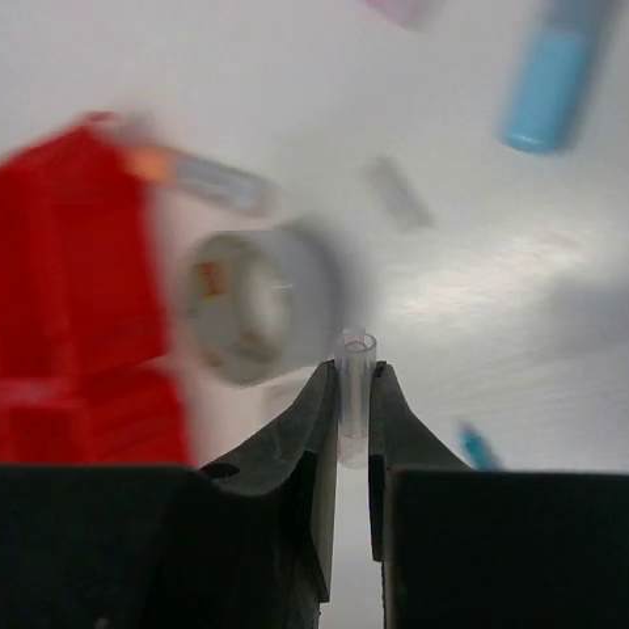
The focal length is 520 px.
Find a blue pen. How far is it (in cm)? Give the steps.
Location: (553, 79)
Endpoints: (525, 61), (587, 82)
Span in pixels = √((587 - 525)² + (82 - 61)²) = 65 px
True span ≈ 2.7 cm
Distance = focal length × true span / span in pixels = 520 × 2.7 / 65 = 21.6 cm
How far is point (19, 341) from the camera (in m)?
0.382
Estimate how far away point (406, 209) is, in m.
0.259
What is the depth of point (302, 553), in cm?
6.3
